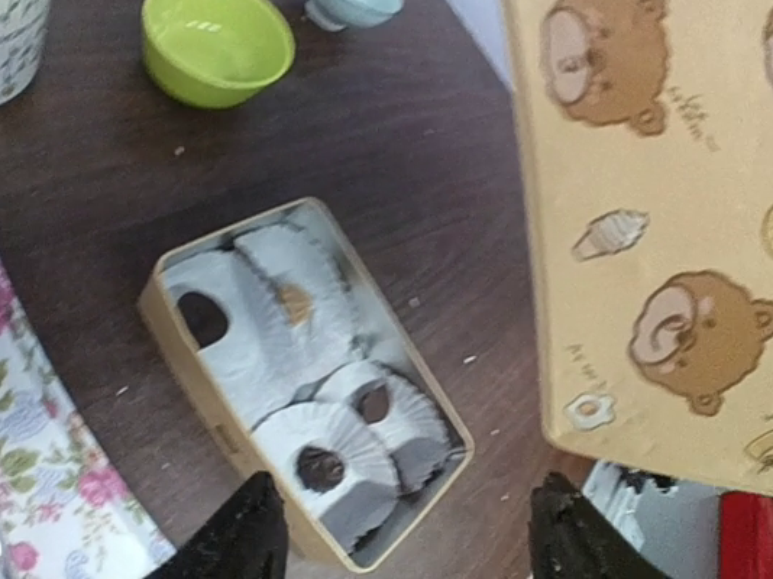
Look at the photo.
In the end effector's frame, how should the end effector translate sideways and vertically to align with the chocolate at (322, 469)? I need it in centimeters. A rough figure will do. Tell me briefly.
Shift 5 cm to the left and 14 cm down.
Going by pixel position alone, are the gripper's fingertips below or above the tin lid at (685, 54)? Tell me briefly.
The gripper's fingertips appear below the tin lid at (685, 54) in the photo.
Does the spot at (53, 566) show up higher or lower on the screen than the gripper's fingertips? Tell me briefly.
In the image, the spot at (53, 566) appears lower than the gripper's fingertips.
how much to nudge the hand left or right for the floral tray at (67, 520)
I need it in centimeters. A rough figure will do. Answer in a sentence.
The off-center distance of the floral tray at (67, 520) from the gripper centerline is 16 cm to the left.
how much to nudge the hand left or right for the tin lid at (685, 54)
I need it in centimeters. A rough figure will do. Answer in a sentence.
The off-center distance of the tin lid at (685, 54) from the gripper centerline is 7 cm to the right.
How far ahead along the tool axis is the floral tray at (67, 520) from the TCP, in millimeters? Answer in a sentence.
Looking down the gripper's axis, the fingertips are behind the floral tray at (67, 520) by 34 mm.
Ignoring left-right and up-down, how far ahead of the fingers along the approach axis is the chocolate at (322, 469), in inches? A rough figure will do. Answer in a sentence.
The approach-axis offset between the TCP and the chocolate at (322, 469) is 5 in.
